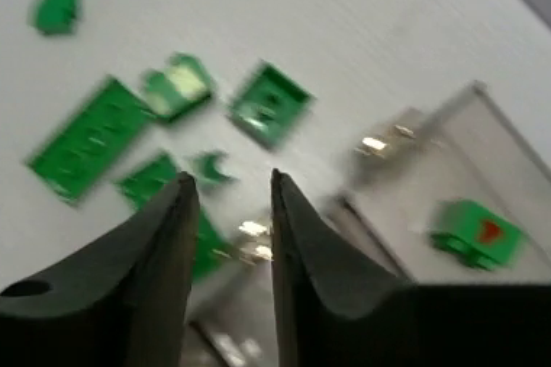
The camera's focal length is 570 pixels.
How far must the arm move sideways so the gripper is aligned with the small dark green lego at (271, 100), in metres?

0.013 m right.

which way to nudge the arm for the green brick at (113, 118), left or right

Left.

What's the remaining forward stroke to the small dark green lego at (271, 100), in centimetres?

~11.6 cm.

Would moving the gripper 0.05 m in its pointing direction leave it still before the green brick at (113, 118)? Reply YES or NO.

YES.

